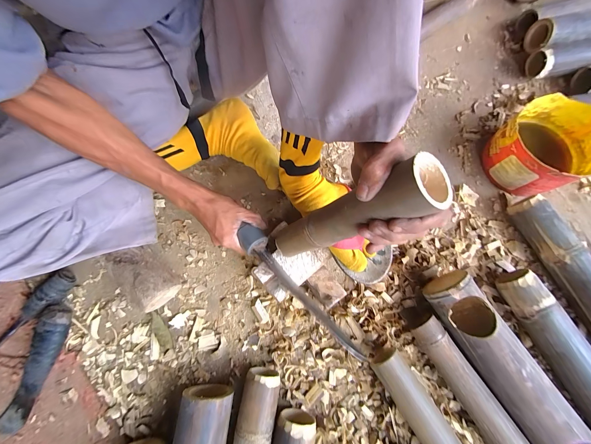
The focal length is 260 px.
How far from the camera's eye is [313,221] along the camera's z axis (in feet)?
0.980

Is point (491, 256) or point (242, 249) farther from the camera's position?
point (491, 256)

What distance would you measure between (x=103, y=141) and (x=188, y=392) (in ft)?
1.205

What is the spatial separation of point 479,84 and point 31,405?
1.032m

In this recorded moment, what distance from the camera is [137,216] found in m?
0.448

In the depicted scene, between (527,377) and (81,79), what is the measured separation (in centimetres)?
70.0

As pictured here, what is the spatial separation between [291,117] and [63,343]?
0.515 meters

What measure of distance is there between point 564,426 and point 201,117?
706 mm

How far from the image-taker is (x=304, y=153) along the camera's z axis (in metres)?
0.325

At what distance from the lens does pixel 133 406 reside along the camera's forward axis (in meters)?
0.415

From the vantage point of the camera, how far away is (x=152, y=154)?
1.133 feet

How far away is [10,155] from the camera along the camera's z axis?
0.314 metres

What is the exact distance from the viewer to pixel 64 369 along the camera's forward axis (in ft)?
1.397

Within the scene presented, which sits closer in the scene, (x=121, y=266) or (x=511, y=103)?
(x=121, y=266)

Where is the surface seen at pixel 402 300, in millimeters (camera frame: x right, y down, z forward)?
(188, 137, 450)

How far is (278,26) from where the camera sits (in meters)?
0.178

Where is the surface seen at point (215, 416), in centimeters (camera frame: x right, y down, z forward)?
(-11.2, 27.3, 36.0)

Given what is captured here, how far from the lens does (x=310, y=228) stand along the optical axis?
306 millimetres

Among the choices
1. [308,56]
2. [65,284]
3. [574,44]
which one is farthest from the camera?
[574,44]

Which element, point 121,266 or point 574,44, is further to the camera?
point 574,44

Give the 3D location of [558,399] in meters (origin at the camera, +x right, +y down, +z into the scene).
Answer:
(0.354, 0.238, 0.344)

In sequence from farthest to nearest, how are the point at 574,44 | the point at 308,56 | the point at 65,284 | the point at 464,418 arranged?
the point at 574,44
the point at 65,284
the point at 464,418
the point at 308,56

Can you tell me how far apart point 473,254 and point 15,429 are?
0.812 meters
